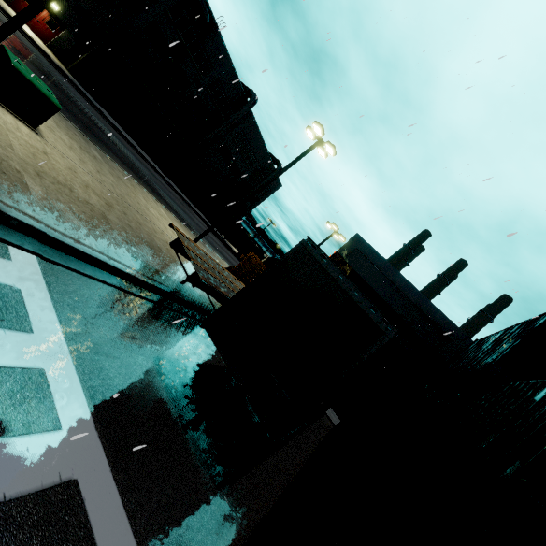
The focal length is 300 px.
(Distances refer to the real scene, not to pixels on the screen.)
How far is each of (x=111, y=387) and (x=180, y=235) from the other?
15.9 feet

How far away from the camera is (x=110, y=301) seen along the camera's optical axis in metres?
6.41

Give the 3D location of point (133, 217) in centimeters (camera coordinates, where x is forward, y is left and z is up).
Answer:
(1152, 532, 212)

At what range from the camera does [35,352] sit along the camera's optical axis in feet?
12.9

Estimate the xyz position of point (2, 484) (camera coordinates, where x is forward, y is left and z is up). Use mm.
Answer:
(2683, 2359, -1843)

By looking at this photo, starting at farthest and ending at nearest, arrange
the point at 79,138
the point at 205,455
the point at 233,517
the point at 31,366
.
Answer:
the point at 79,138 > the point at 205,455 > the point at 233,517 > the point at 31,366

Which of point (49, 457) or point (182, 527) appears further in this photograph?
point (182, 527)

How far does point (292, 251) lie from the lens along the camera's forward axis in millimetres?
6224

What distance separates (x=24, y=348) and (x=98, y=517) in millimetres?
2159

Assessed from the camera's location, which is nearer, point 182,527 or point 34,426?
point 34,426

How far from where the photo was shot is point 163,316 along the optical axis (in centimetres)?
817

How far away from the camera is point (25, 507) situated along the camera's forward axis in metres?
2.71

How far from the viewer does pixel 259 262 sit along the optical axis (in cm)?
1881

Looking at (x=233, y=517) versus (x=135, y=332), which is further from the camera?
(x=135, y=332)

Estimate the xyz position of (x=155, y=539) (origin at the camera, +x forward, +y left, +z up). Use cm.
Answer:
(353, 137, -310)

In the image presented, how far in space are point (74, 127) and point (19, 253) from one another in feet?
38.0

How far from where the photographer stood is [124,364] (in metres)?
5.33

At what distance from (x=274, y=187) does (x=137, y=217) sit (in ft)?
155

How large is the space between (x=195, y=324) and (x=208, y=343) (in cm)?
76

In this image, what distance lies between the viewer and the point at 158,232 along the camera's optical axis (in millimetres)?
13394

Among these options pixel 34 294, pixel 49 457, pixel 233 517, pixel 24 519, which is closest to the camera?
pixel 24 519

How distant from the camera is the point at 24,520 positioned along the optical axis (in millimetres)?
2640

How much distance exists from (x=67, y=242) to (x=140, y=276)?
2171 mm
